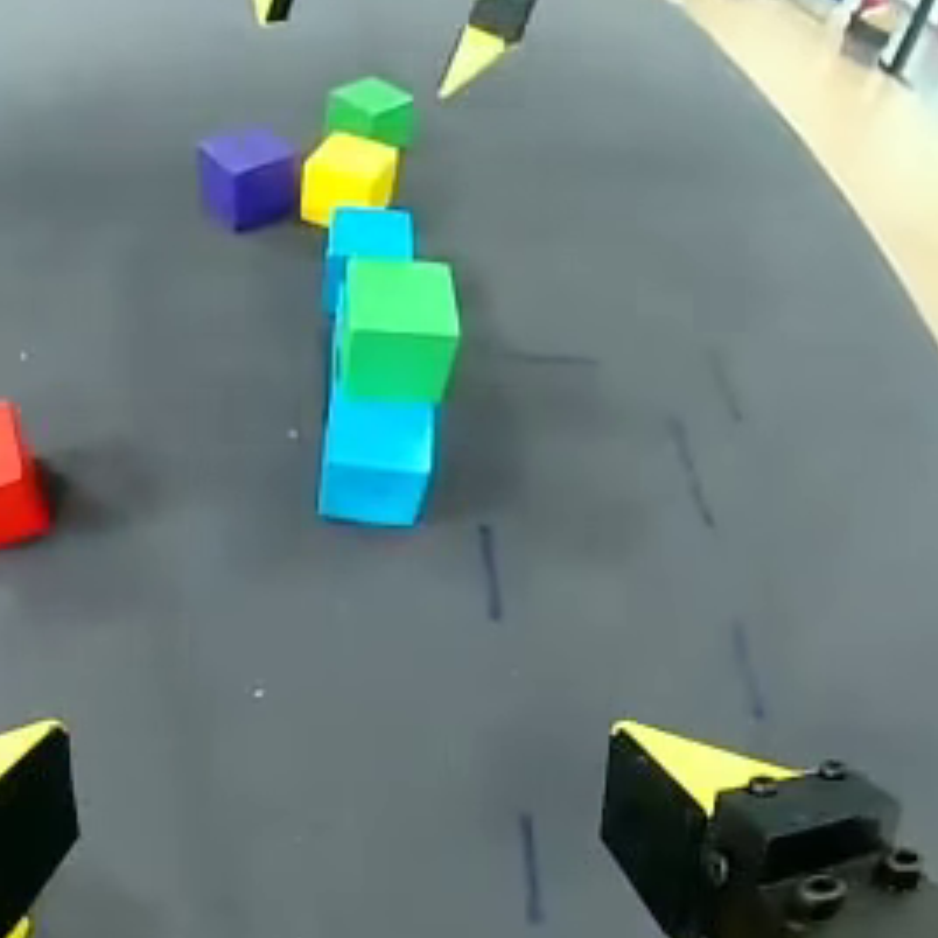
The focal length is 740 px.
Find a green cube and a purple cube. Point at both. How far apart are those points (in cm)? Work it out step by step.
Green cube: pixel (393, 327), depth ≈ 19.0 cm
Purple cube: pixel (246, 166), depth ≈ 27.4 cm
Gap in the image plane ≈ 10.1 cm
Depth gap = 27.4 − 19.0 = 8.4 cm
Distance = √(gap in the image plane² + depth gap²) = √(10.1² + 8.4²) = 13.1 cm
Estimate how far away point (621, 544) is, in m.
0.231
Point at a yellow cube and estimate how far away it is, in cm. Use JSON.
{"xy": [355, 169], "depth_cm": 27.8}
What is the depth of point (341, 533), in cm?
22.3
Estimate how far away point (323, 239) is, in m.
0.297
